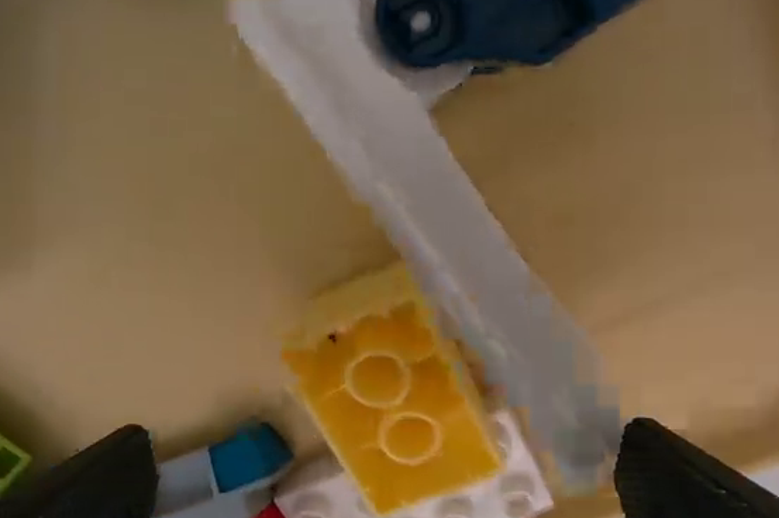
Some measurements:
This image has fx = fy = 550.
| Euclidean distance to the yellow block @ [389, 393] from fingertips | 2 centimetres |
